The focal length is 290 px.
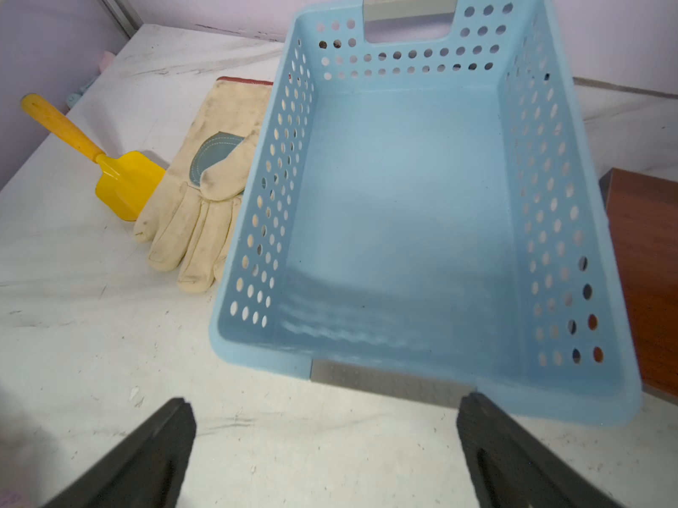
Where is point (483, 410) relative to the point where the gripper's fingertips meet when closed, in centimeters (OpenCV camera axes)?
(4.7, -0.6, -1.0)

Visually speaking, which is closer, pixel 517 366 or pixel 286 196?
pixel 517 366

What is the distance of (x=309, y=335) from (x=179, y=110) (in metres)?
0.328

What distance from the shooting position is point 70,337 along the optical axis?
0.265 meters

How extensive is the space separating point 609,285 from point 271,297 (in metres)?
0.208

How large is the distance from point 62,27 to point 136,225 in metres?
0.381

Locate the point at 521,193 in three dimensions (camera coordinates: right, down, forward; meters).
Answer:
(0.149, -0.047, 0.242)

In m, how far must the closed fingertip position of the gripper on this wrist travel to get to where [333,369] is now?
0.053

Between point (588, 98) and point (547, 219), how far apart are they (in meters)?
0.174

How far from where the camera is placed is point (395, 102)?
1.043 ft

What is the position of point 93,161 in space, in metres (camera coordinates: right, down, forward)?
(-0.296, -0.104, 0.323)

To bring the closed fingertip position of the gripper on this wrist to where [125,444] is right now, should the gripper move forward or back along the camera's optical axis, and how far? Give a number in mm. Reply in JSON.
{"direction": "back", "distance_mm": 26}

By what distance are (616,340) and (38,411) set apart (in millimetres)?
421

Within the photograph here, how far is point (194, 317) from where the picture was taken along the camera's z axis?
0.257m

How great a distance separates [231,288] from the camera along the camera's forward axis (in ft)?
0.587

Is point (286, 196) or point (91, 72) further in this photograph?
point (91, 72)

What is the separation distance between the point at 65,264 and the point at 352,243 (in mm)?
316

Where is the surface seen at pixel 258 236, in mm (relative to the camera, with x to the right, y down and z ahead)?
(-61, -12, 209)

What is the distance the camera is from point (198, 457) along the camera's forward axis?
216 millimetres

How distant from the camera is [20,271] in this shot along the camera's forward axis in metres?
0.301

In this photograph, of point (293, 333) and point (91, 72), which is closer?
point (293, 333)

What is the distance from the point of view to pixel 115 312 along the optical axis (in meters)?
0.268

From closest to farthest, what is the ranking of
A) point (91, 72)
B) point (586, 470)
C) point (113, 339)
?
1. point (586, 470)
2. point (113, 339)
3. point (91, 72)

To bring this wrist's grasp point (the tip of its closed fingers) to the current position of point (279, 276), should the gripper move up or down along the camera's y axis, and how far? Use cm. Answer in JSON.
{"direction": "up", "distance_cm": 3.1}

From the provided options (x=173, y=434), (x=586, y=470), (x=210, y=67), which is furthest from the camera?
(x=210, y=67)

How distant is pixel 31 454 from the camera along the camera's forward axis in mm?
230

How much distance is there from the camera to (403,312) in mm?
236
